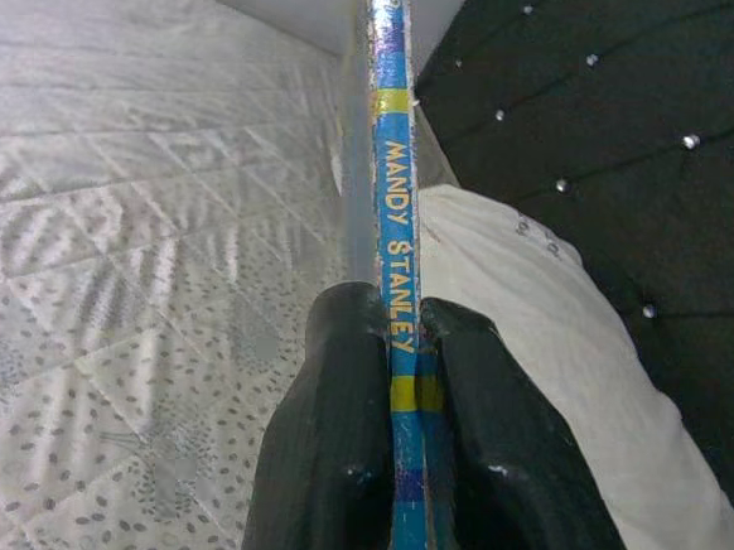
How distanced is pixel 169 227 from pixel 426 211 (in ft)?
1.169

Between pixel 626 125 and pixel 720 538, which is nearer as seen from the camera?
pixel 720 538

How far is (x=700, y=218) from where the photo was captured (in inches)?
27.84

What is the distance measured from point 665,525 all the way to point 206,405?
0.428 metres

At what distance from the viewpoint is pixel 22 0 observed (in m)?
0.806

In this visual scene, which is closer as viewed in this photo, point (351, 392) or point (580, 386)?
point (351, 392)

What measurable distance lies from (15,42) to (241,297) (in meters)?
0.516

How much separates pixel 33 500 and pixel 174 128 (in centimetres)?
56.8

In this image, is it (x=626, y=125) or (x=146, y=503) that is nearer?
(x=146, y=503)

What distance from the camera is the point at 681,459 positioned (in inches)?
20.58

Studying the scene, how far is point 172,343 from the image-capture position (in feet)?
1.670

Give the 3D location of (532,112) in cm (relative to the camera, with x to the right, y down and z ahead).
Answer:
(33.3, -32.5, 102.7)

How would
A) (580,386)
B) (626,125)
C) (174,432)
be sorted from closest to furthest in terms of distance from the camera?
(174,432)
(580,386)
(626,125)

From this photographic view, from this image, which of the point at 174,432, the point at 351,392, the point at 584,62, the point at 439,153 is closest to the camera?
the point at 351,392

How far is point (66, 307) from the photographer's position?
0.477m

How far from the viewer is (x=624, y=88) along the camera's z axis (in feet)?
2.811

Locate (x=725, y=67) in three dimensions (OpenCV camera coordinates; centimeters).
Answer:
(50.7, -29.3, 72.7)

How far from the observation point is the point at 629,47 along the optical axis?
869 mm

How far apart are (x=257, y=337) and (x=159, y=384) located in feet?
0.418

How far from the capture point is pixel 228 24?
115.7cm

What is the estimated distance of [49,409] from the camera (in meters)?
0.408

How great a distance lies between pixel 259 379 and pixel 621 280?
1.882 feet

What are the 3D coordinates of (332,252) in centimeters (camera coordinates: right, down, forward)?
(-5.2, -3.2, 76.2)
